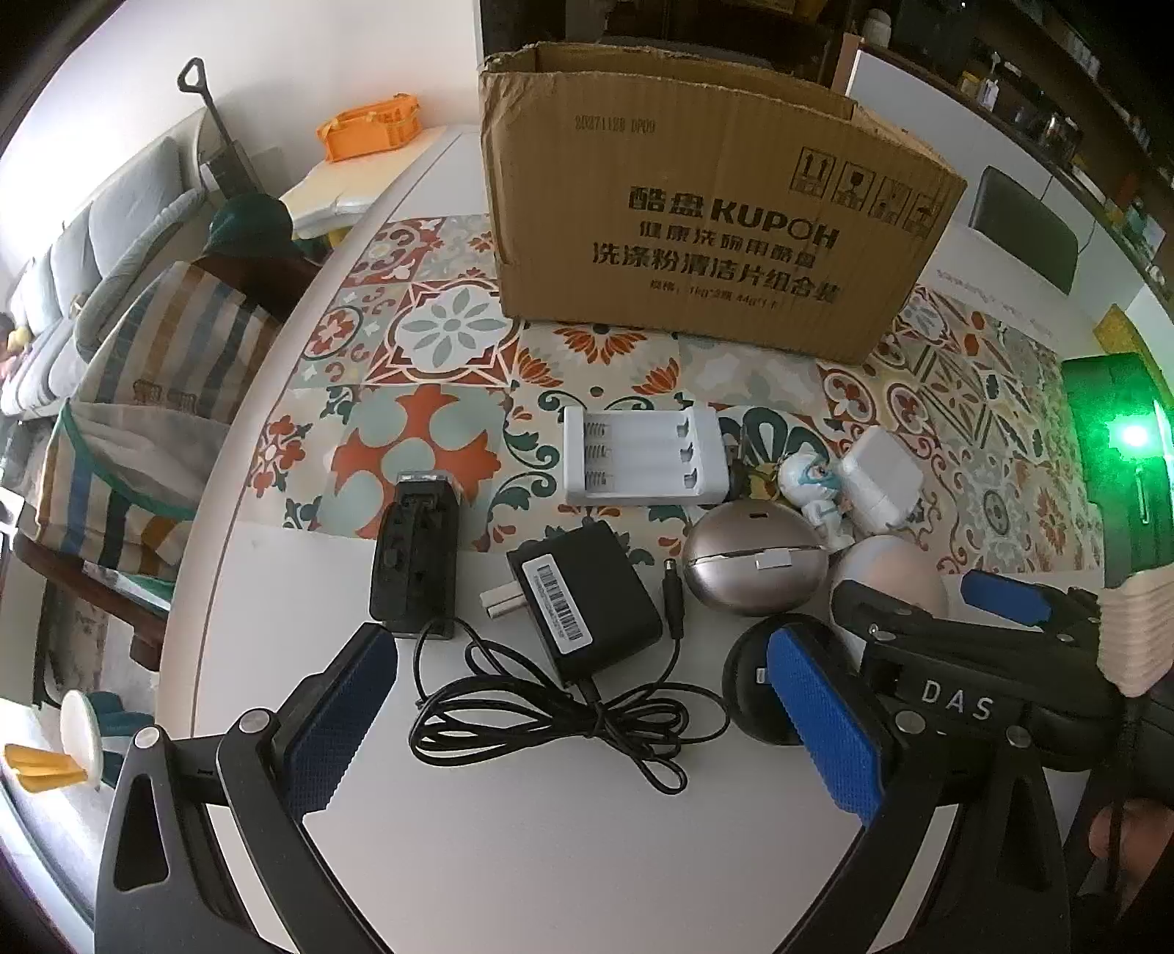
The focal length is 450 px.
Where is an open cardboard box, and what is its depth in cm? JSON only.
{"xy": [718, 219], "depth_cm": 17.5}
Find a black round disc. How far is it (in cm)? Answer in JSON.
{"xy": [756, 690], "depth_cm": 14.8}
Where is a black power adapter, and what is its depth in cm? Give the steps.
Pixel: (583, 598)
Edges: (551, 536), (617, 663)
Span in pixels = √((617 − 551)² + (663 − 536)²) = 143 px
Real span ≈ 5.3 cm
Distance = focal length × real span ÷ span in pixels = 450 × 5.3 ÷ 143 = 16.7 cm
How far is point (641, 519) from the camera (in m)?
0.205
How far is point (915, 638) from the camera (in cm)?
10.0
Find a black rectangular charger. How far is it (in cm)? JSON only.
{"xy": [414, 557], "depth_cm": 15.7}
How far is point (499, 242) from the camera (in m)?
0.201
